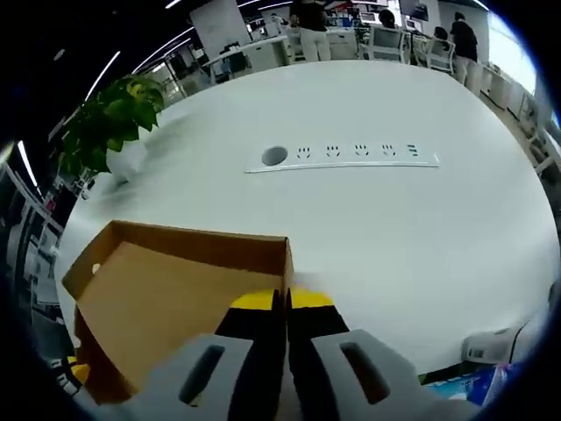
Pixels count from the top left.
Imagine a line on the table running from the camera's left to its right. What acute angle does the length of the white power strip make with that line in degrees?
9 deg
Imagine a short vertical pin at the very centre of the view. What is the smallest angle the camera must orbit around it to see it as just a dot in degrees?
35 deg
